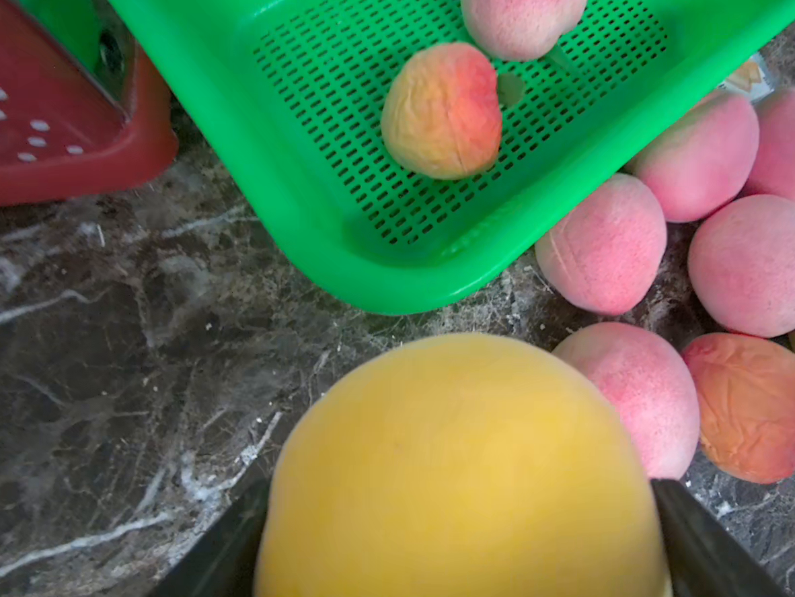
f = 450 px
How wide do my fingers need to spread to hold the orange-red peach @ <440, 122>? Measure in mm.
Approx. 68 mm.
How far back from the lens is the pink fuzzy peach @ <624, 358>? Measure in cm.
Approx. 22.4 cm.
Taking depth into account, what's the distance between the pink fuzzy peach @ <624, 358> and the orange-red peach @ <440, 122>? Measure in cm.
Approx. 14.7 cm.
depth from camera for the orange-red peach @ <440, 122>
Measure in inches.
Approx. 9.5 in.
